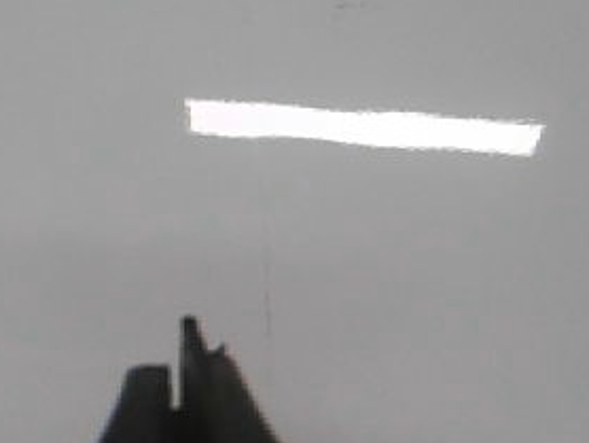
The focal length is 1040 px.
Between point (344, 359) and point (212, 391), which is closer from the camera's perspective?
point (212, 391)

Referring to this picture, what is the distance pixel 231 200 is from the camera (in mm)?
322

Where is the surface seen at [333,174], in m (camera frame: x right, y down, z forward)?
(0.012, -0.014, 0.323)

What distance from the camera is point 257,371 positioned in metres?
0.325

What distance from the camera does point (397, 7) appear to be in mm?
322

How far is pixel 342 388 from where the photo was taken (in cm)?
32.6

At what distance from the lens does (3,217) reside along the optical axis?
0.320 metres

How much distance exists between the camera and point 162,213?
32.1 centimetres

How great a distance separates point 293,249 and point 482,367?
66 mm

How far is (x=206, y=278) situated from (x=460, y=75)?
0.099 meters

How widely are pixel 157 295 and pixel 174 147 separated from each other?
0.046 metres

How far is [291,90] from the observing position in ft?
1.054

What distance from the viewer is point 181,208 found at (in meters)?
0.321

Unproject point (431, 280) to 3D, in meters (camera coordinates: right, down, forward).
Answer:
(0.041, 0.018, 0.325)

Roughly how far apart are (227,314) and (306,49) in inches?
3.35

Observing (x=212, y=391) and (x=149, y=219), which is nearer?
(x=212, y=391)

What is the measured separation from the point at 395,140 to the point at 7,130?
0.394ft

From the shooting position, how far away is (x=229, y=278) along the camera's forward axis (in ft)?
1.060

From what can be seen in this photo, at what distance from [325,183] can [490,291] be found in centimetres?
5.9

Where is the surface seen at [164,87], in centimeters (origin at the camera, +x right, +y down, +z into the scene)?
(-4.0, -4.1, 32.0)

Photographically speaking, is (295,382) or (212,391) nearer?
(212,391)
